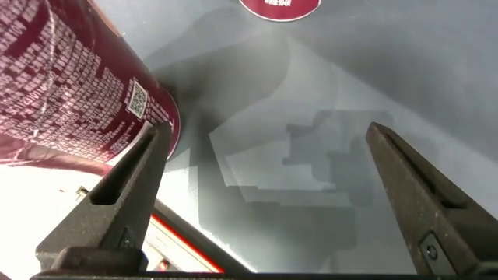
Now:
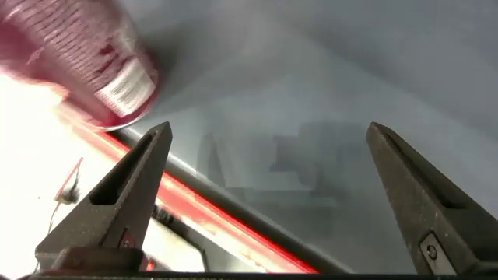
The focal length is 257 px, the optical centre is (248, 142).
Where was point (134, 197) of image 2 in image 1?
on the gripper
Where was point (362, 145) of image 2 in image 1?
hidden
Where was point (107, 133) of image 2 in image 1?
hidden
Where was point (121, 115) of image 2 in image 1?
hidden
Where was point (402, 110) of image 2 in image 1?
[459, 174]
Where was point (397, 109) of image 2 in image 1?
[452, 172]
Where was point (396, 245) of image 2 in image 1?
out of view
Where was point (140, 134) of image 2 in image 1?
hidden
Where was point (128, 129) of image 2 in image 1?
hidden
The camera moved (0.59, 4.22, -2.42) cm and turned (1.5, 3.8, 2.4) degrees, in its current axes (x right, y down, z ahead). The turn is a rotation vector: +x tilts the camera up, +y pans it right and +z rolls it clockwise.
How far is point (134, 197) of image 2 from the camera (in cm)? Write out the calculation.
In image 1: it moves with the camera, so can't triangulate
Estimated depth ≈ 8.6 cm
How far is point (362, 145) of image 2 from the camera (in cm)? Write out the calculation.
In image 1: hidden, so can't triangulate
Estimated depth ≈ 18.0 cm
